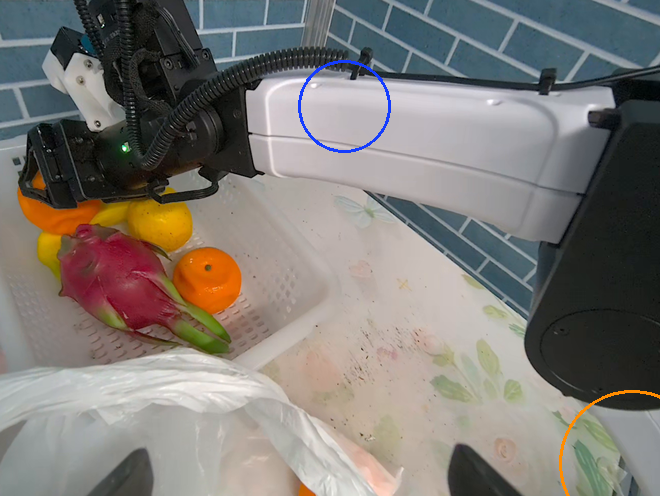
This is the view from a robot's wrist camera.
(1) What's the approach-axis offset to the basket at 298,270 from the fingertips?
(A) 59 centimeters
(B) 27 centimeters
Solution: (B)
